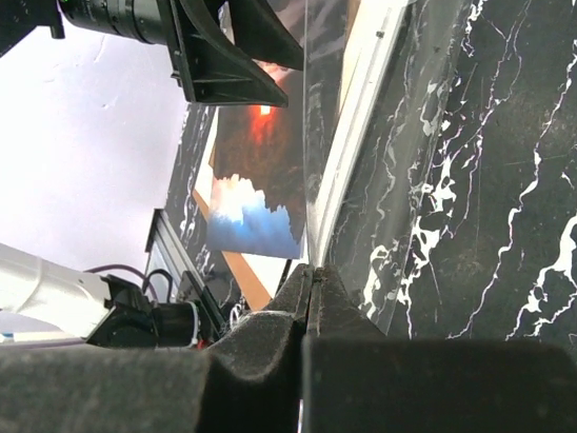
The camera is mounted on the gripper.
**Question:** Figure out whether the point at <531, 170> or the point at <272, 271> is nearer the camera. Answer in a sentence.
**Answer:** The nearer one is the point at <531, 170>.

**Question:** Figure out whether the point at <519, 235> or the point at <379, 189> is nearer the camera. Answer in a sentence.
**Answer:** The nearer one is the point at <519, 235>.

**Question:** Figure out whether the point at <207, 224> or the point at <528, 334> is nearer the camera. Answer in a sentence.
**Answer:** The nearer one is the point at <528, 334>.

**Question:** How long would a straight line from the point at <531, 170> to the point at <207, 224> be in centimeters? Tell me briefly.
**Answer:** 49.6 centimeters

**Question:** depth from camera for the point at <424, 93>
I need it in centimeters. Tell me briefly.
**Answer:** Approximately 33.6 centimeters.

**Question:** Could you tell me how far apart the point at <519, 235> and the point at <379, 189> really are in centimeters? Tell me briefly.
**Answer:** Approximately 13.2 centimeters.

